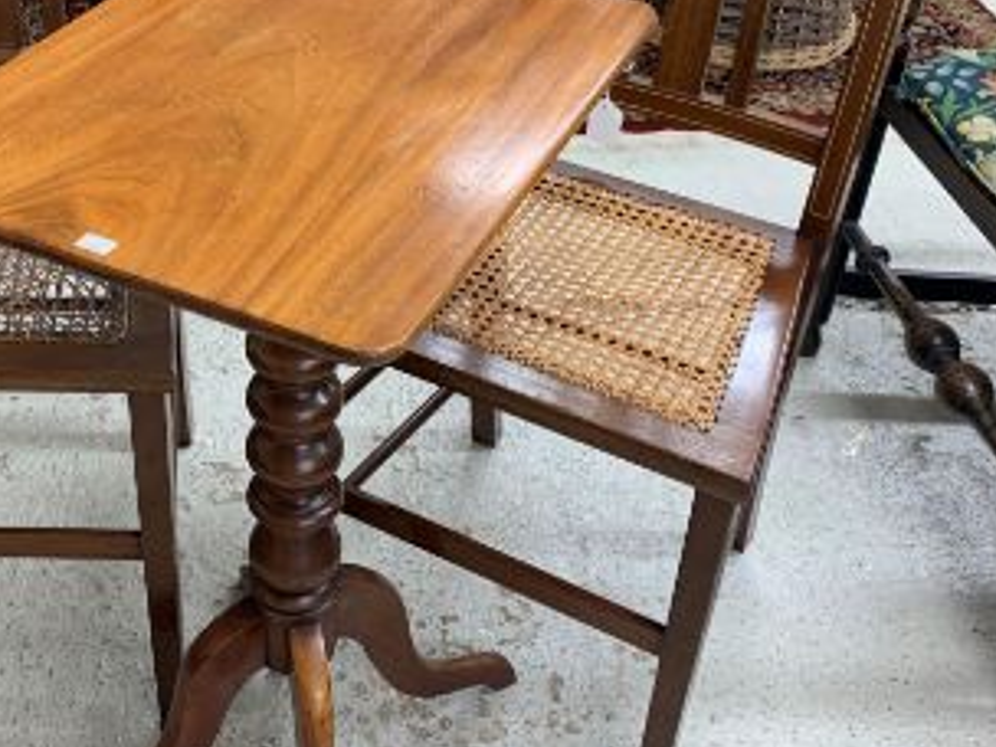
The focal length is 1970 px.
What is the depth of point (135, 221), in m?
1.359
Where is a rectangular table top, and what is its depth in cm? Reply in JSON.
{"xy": [273, 129], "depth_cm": 145.5}
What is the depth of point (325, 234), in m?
1.352
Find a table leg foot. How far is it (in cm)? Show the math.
Position in the image: (394, 640)
Edge pixels: (339, 597), (506, 686)
Apparent span = √((506 - 339)² + (686 - 597)²) = 189 px
True span ≈ 17.0 cm
Depth = focal length × true span / apparent span = 1970 × 17.0 / 189 = 177.2 cm
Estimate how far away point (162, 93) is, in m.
1.499
